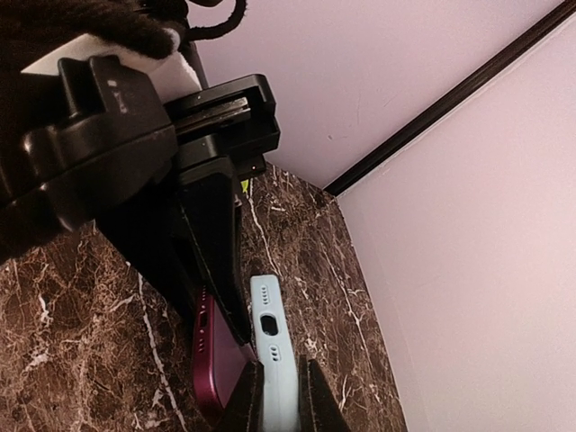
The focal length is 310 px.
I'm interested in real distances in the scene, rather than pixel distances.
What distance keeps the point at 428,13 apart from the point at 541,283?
575mm

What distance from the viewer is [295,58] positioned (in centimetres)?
54.0

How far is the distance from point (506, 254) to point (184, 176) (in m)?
0.633

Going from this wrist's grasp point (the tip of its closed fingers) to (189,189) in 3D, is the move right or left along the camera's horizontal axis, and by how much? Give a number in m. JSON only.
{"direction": "left", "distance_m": 0.031}

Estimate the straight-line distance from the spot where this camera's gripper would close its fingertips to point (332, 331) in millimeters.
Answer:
452

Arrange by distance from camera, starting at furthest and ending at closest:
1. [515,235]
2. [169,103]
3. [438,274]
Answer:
[438,274] → [515,235] → [169,103]

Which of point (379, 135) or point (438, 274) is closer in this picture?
point (438, 274)

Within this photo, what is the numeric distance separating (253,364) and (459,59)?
0.783m

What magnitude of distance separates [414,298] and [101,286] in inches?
23.69

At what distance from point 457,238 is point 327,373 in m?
0.395

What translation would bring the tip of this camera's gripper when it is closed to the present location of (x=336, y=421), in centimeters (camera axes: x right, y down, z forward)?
(1.3, -0.4, -3.3)

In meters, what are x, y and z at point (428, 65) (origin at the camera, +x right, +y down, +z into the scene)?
(0.341, -0.346, 0.591)

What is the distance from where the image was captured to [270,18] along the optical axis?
1.516 ft

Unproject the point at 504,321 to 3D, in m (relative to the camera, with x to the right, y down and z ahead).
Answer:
(0.435, 0.203, 0.464)

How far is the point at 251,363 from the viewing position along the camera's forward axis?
0.085 meters

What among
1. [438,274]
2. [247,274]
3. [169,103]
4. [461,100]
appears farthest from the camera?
[461,100]

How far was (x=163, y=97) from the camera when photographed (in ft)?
0.314

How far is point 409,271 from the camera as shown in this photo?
652 mm

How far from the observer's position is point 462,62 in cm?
59.2

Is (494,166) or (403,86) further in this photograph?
(403,86)

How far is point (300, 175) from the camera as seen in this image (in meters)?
0.812

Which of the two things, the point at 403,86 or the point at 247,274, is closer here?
the point at 247,274

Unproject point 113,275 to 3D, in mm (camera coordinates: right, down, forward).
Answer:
(-182, 65, 302)

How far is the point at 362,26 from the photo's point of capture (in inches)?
19.66

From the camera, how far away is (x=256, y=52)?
51.2 cm

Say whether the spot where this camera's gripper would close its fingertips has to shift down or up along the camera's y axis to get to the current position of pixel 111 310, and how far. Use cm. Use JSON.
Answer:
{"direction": "down", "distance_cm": 4.5}

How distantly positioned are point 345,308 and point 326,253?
0.400 ft
